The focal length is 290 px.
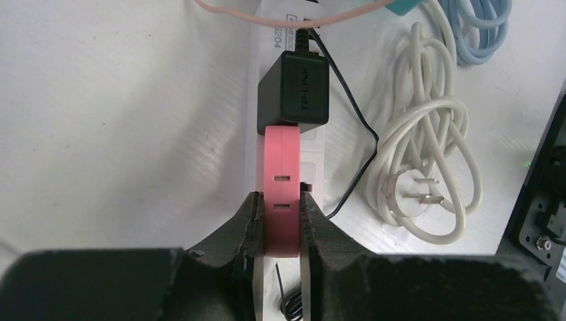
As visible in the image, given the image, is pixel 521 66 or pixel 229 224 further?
pixel 521 66

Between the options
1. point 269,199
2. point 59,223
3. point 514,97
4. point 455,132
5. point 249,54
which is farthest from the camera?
point 514,97

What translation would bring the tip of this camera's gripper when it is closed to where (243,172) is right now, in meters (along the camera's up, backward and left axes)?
(0.012, -0.058, 0.030)

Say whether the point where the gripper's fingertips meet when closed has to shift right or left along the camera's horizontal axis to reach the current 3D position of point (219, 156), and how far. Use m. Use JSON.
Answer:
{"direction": "left", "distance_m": 0.046}

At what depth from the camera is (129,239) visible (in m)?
0.182

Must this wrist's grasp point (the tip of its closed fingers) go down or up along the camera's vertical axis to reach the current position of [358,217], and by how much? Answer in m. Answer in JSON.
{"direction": "down", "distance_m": 0.026}

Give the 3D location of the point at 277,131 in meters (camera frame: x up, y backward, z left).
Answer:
(0.015, -0.133, 0.004)

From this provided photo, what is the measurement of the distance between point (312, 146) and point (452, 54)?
0.173 meters

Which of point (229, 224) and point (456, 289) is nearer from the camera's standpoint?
point (456, 289)

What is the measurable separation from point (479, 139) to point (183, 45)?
0.286m

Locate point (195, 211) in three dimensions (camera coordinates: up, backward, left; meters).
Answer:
(-0.032, -0.196, 0.062)

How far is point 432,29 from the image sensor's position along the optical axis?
26.9cm

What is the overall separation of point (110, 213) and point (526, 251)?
0.398 meters

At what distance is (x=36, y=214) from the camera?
0.543 feet

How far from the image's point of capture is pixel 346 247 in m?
0.078

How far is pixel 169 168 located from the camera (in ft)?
0.626

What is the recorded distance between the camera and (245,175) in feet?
0.675

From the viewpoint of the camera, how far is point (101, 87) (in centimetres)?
17.9

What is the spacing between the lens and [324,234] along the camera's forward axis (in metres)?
0.089

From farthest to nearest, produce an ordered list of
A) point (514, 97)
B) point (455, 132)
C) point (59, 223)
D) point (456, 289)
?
point (514, 97), point (455, 132), point (59, 223), point (456, 289)

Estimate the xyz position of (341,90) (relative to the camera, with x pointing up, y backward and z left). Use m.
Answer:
(0.059, -0.236, -0.044)

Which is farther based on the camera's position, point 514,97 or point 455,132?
point 514,97

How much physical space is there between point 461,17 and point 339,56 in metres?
0.130

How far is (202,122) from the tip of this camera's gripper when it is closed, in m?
0.088

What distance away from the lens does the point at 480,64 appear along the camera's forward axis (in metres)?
0.272

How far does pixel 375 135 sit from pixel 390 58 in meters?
0.071

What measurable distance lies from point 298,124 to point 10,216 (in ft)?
0.558
